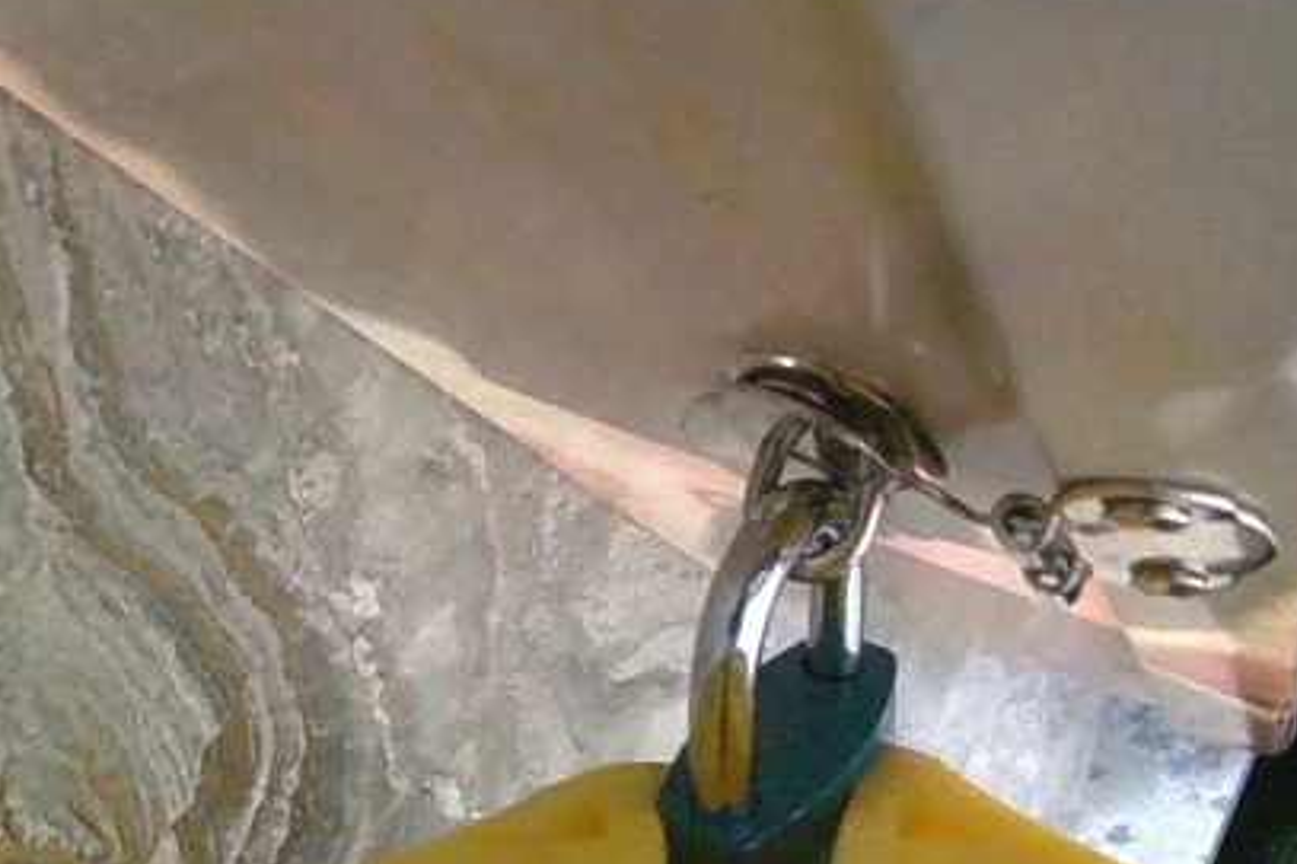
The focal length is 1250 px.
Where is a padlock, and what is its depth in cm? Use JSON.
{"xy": [785, 734], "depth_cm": 8.8}
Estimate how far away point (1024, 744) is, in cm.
43.3
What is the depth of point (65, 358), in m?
0.09
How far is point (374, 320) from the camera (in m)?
0.12
